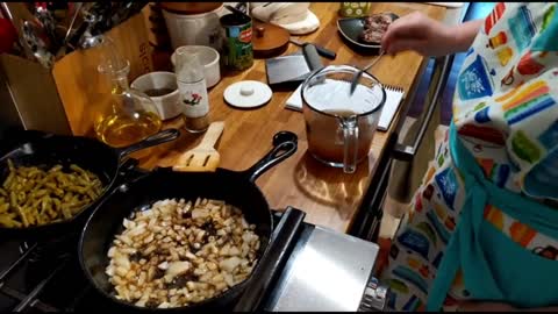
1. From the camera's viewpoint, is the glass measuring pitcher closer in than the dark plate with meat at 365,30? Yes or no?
yes
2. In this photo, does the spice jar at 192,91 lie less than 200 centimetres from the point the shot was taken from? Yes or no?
yes
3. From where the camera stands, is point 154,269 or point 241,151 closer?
point 154,269
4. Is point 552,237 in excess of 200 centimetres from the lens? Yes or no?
no
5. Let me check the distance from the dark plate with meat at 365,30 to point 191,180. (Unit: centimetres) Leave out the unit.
60.8
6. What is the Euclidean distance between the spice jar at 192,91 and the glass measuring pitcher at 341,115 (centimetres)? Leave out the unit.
25.8
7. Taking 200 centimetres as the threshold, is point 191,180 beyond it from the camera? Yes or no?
no
